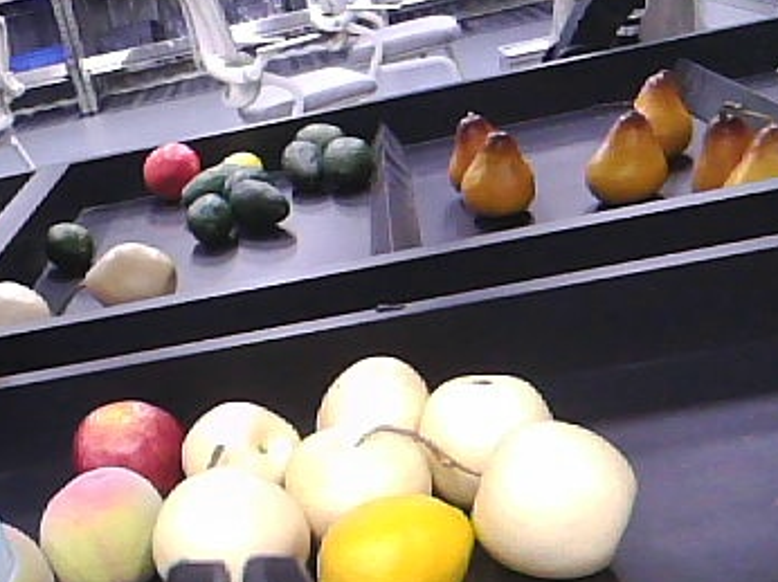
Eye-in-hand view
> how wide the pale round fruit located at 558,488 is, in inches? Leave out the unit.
2.8
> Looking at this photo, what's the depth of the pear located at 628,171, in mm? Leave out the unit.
1098
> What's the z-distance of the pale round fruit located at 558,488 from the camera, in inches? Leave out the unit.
21.8
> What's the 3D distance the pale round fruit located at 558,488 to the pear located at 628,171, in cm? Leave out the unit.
64.2
